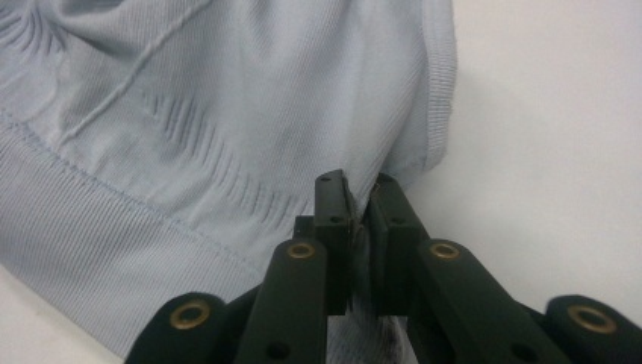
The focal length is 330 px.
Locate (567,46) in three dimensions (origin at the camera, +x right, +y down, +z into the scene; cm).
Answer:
(15.6, -8.6, 20.6)

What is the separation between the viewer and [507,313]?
0.173 feet

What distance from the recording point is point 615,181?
15.8 cm

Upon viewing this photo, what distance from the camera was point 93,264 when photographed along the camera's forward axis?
0.151 meters

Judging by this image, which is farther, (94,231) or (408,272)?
(94,231)

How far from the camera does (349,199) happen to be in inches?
3.82

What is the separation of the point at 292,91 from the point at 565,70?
0.169m

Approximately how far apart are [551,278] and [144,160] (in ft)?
0.661

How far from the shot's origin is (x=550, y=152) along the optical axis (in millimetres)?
169

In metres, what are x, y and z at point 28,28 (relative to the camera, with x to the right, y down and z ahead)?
(-0.187, -0.099, 0.210)

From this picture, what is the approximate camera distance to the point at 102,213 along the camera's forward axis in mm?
160

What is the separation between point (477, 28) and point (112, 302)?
26.4 cm

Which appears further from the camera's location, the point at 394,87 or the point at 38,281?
the point at 38,281

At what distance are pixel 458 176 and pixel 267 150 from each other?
0.319 ft

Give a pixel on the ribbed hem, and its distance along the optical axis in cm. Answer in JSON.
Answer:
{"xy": [435, 91], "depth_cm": 9.9}

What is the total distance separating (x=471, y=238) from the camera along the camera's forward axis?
0.497 ft

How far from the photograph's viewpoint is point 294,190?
0.148 metres

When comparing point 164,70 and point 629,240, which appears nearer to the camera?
point 629,240
